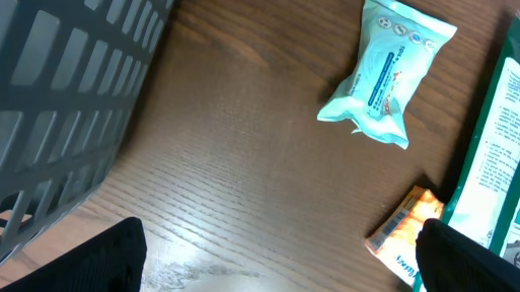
Would you say the pale green wipes packet at <387, 70> is less than 40 cm from the gripper's fingertips?
Yes
